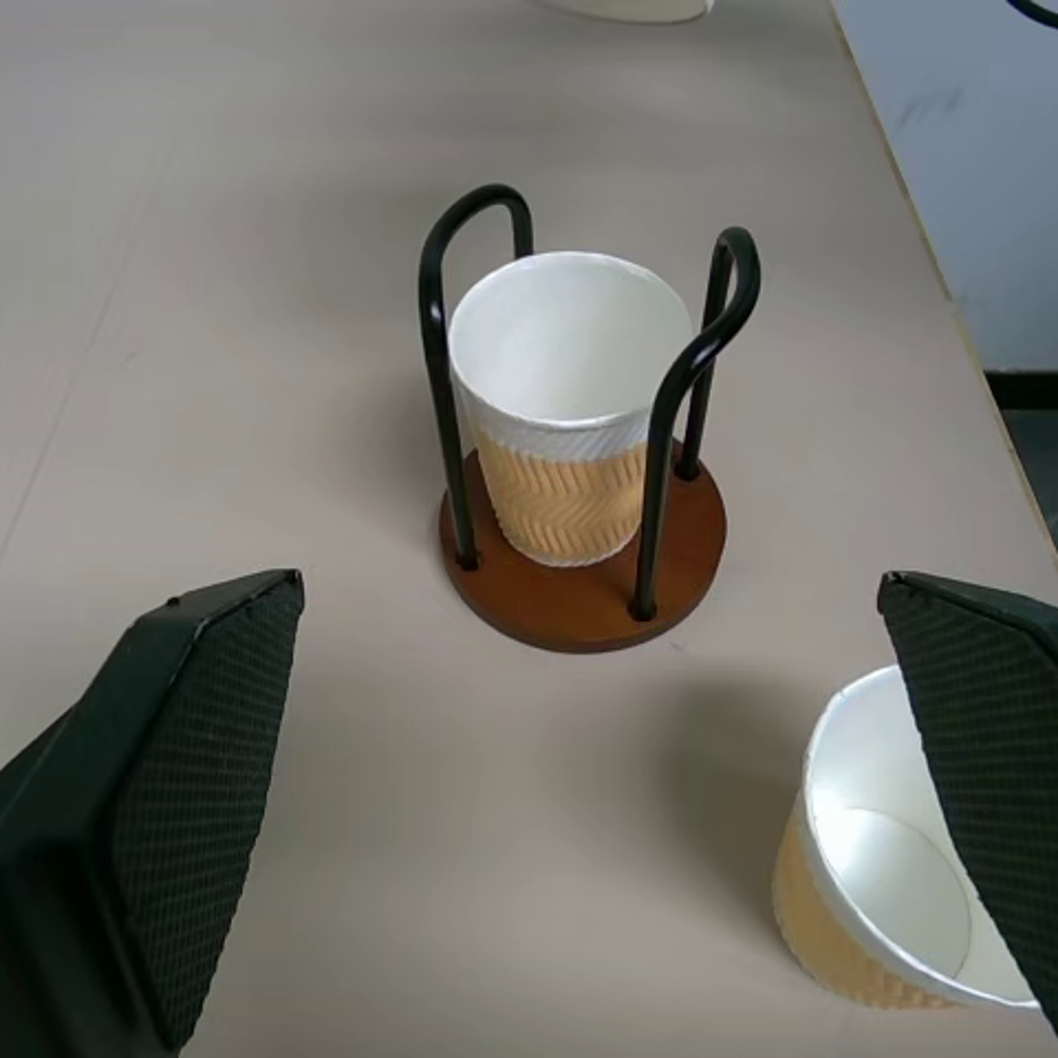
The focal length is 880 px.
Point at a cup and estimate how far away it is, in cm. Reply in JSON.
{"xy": [567, 340], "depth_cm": 28.3}
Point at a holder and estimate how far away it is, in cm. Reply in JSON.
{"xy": [576, 611], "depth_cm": 31.3}
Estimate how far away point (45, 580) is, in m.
0.346
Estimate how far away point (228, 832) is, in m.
0.080
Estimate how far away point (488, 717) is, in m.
0.304
